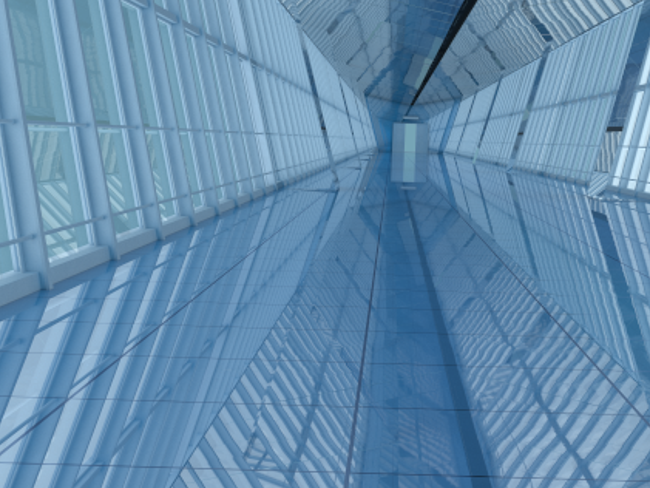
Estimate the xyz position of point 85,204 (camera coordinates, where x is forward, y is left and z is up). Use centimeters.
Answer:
(4737, 798, 139)

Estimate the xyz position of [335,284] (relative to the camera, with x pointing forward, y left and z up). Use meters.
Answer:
(9.22, -0.08, -0.24)

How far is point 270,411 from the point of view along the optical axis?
16.7ft

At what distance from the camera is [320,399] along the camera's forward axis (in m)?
5.33

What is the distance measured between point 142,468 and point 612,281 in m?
6.21

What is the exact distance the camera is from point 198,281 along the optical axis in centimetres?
917

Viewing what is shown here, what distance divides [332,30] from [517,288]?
34497 mm

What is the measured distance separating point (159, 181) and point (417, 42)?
59.0 feet

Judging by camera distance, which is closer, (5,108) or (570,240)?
(5,108)

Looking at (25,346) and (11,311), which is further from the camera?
(11,311)

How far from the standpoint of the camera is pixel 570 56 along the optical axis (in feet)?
142

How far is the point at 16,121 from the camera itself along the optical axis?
849 centimetres

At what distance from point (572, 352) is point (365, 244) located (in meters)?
6.13

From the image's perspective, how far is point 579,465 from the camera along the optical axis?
438 cm

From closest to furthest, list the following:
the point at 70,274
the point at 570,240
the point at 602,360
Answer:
the point at 602,360, the point at 70,274, the point at 570,240

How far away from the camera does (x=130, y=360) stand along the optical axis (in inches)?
239

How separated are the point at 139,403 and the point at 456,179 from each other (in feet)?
97.8

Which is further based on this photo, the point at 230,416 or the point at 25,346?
the point at 25,346

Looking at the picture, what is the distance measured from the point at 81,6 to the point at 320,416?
761 inches

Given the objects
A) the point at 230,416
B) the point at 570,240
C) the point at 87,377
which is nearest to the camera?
the point at 230,416

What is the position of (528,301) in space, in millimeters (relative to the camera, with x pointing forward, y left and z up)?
(8553, -1233, -336)

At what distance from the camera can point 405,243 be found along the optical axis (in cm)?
1297

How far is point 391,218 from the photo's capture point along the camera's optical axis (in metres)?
16.9
